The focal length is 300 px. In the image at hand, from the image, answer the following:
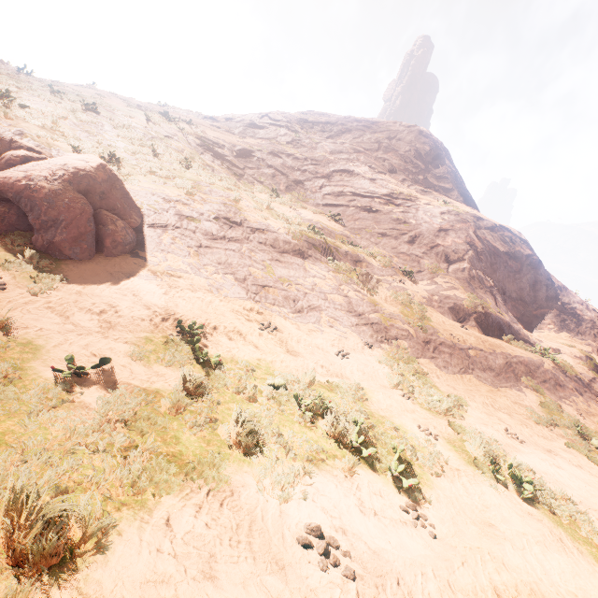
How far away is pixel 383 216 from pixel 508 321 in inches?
425

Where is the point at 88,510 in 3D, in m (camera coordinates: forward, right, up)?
(2.56, -1.81, -1.82)

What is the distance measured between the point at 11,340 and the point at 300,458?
5.65 m

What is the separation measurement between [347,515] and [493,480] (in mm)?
4351

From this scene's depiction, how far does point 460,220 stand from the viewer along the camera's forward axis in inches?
920

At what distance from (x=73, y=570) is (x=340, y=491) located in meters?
3.53

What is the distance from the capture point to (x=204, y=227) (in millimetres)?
12445

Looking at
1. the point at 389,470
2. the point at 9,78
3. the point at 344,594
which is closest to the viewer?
the point at 344,594

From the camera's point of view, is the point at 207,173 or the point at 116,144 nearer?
the point at 116,144

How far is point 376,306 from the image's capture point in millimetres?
13781

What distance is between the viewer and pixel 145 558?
270 cm

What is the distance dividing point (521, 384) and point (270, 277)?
12.2 meters

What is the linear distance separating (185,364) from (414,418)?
6124 mm

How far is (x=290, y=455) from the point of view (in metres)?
5.03

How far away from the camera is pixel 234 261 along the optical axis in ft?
39.0

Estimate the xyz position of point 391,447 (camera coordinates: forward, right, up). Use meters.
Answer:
(5.91, 1.84, -2.93)

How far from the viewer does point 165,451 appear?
167 inches

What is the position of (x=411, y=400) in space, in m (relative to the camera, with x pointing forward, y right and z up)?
(9.13, 3.44, -3.10)

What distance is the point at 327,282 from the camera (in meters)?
13.6

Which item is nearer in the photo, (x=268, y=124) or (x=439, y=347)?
(x=439, y=347)

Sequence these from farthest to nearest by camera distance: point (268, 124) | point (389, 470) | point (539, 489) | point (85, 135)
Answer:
point (268, 124)
point (85, 135)
point (539, 489)
point (389, 470)

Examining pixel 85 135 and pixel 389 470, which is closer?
pixel 389 470

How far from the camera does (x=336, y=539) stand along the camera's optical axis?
376 cm
